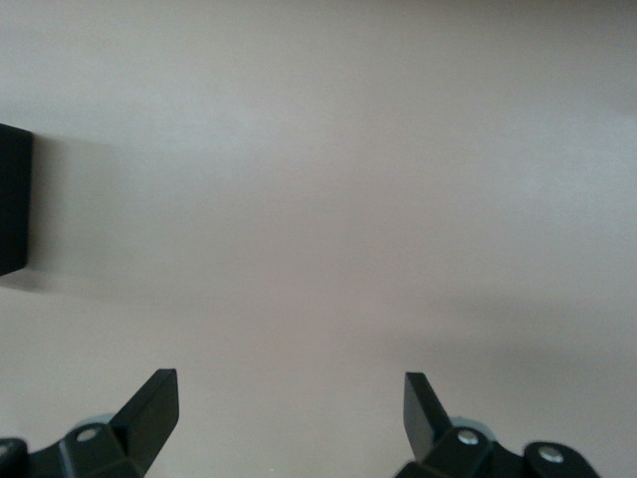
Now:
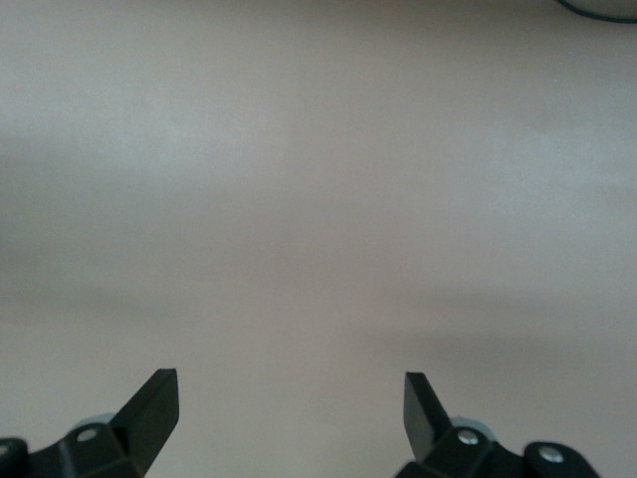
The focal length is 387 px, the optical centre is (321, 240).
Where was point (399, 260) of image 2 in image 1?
[469, 247]
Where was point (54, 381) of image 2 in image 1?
[124, 357]
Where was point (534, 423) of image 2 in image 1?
[608, 422]
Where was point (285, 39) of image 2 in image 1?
[358, 21]
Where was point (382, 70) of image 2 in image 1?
[458, 51]
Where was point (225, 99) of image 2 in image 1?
[297, 82]
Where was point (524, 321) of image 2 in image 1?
[599, 314]
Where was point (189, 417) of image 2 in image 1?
[251, 398]
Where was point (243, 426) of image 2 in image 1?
[304, 409]
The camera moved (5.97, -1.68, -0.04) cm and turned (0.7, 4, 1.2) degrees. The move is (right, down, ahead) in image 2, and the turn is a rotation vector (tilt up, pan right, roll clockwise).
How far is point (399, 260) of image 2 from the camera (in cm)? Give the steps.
In image 1: (469, 247)
Lens distortion: small
Corrected for the turn = (469, 247) rotated by (-0.7, -4, -1.2) degrees = (439, 249)
Parallax in x = 439 - 399 = 40 px
Pixels from centre = 439 - 321 = 118 px
Depth = (focal length × move right - pixels from centre × move ahead) / parallax = (387 × 5.97 - 118 × (-0.04)) / 40 = (2310.39 - (-4.72)) / 40 = 2315.11 / 40 = 57.9 cm
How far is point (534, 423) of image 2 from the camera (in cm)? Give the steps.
In image 1: (608, 422)
Lens distortion: small
Corrected for the turn = (608, 422) rotated by (-0.7, -4, -1.2) degrees = (573, 413)
Parallax in x = 573 - 534 = 39 px
Pixels from centre = 573 - 321 = 252 px
Depth = (focal length × move right - pixels from centre × move ahead) / parallax = (387 × 5.97 - 252 × (-0.04)) / 39 = (2310.39 - (-10.08)) / 39 = 2320.47 / 39 = 59.5 cm
